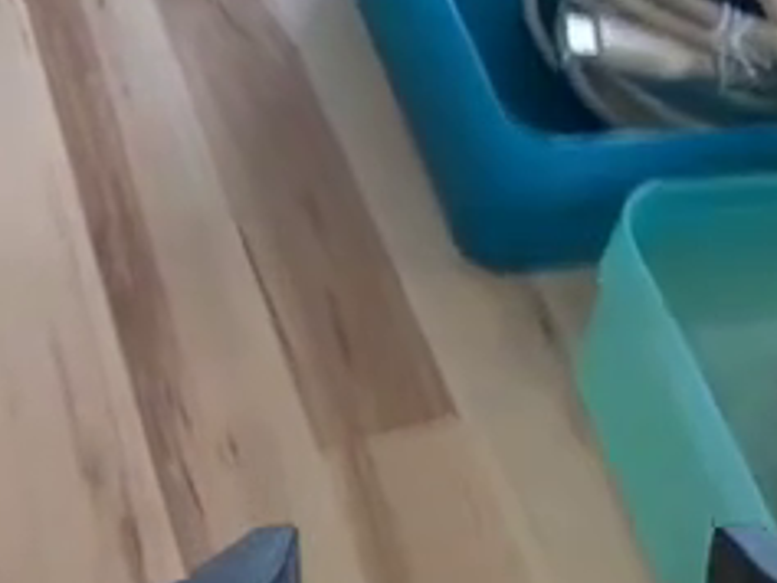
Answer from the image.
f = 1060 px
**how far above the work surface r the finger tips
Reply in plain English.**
To bring its tips level with the work surface, the hand must descend 16.2 cm.

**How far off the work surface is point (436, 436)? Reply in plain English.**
Point (436, 436) is 0.0 cm above the work surface.

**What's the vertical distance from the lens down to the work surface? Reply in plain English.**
The lens's height over the work surface is 26.0 cm.

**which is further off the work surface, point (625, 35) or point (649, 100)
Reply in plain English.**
The one that's higher is point (625, 35).

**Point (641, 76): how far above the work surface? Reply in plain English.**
Point (641, 76) is 4.1 cm above the work surface.

